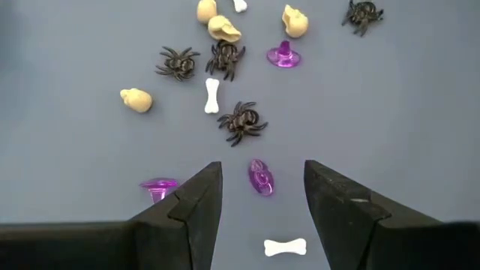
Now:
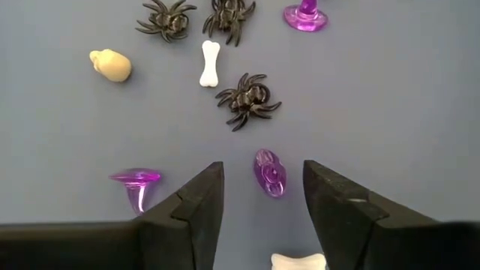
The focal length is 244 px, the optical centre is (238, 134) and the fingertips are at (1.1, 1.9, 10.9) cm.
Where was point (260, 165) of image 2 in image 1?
[253, 171]
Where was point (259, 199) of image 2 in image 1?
[253, 197]
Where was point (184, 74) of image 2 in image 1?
[192, 104]
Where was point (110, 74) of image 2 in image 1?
[137, 107]
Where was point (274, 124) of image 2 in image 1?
[263, 139]
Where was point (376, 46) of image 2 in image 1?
[341, 76]
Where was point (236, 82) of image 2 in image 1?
[232, 109]
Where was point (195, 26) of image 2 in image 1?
[199, 67]
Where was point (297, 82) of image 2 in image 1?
[280, 107]
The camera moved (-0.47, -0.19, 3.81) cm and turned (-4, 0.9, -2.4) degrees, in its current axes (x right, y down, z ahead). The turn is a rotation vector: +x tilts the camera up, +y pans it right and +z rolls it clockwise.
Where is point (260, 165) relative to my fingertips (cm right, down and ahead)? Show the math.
Match in image 1: (253, 171)
Lens distortion: small
Corrected for the turn = (253, 171) rotated by (4, -0.9, 2.4) degrees = (248, 154)
Disparity in x = 248 − 260 = -12 px
Pixels from centre = 248 − 238 = 10 px
Depth = (focal length × move right − pixels from centre × move ahead) ÷ disparity = (244 × (-0.47) − 10 × 3.81) ÷ (-12) = (-114.68 − 38.1) ÷ (-12) = -152.78 ÷ (-12) = 12.7 cm
Right of the camera = (x − centre x) × depth ÷ focal length = (260 − 238) × 12.7 ÷ 244 = 1.1 cm
Down from the camera = (y − centre y) × depth ÷ focal length = (165 − 134) × 12.7 ÷ 244 = 1.6 cm
From the fingertips = (right, down, depth) − fingertips = (1.1, 1.6, 12.7) − (1.1, 1.9, 10.9) = (0.0, -0.3, 1.8) cm
Between the fingers? no
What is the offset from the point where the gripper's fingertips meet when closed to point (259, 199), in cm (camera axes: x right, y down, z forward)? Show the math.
Match in image 1: (253, 197)
Lens distortion: small
Corrected for the turn = (253, 197) rotated by (4, -0.9, 2.4) degrees = (247, 180)
Disparity in y = 180 − 199 = -19 px
Pixels from centre = 180 − 134 = 46 px
Depth = (focal length × move down − pixels from centre × move ahead) ÷ disparity = (244 × (-0.19) − 46 × 3.81) ÷ (-19) = (-46.36 − 175.26) ÷ (-19) = -221.62 ÷ (-19) = 11.7 cm
Right of the camera = (x − centre x) × depth ÷ focal length = (259 − 238) × 11.7 ÷ 244 = 1.0 cm
Down from the camera = (y − centre y) × depth ÷ focal length = (199 − 134) × 11.7 ÷ 244 = 3.1 cm
From the fingertips = (right, down, depth) − fingertips = (1.0, 3.1, 11.7) − (1.1, 1.9, 10.9) = (-0.1, 1.2, 0.8) cm
Between the fingers? maybe
